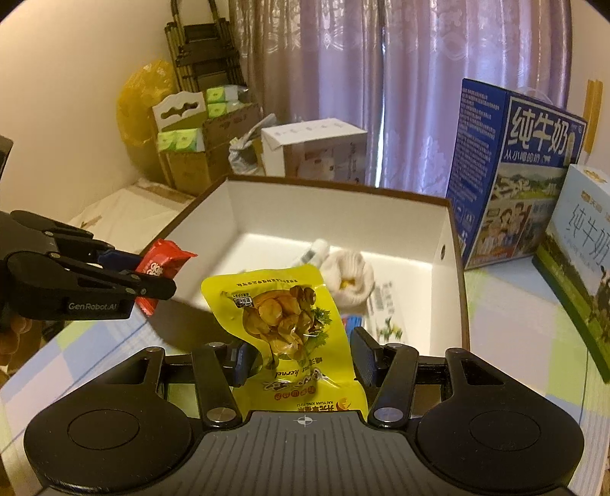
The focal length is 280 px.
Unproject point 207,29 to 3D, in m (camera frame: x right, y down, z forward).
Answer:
(-0.616, -1.476, 1.264)

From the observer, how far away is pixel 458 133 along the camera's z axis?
33.0cm

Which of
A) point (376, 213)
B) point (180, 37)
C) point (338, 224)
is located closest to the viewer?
point (376, 213)

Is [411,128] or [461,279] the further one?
[411,128]

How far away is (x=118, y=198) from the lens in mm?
1318

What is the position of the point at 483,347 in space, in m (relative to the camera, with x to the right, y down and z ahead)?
(0.226, 0.106, 0.300)

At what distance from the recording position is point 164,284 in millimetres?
205

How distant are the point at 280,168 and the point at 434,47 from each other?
101.9 centimetres

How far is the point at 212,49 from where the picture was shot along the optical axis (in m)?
1.354

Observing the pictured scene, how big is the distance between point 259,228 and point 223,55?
5.466 feet

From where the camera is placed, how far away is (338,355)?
134mm

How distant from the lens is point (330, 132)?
509 mm

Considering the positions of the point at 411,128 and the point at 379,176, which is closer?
the point at 411,128

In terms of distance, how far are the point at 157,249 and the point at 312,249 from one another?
0.755 feet

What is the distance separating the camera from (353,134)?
505mm

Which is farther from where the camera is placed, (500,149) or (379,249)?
(379,249)

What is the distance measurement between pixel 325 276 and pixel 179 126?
1135 mm

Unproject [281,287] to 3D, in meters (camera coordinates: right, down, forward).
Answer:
(-0.011, 0.012, 0.140)

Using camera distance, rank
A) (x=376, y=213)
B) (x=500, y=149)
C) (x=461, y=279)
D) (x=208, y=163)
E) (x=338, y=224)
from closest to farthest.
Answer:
(x=461, y=279) < (x=500, y=149) < (x=376, y=213) < (x=338, y=224) < (x=208, y=163)

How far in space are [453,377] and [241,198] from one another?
0.424 meters

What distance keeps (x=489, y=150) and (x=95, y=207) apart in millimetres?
1732

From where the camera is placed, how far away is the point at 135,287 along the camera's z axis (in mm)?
170

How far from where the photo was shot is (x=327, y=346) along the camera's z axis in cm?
13.5
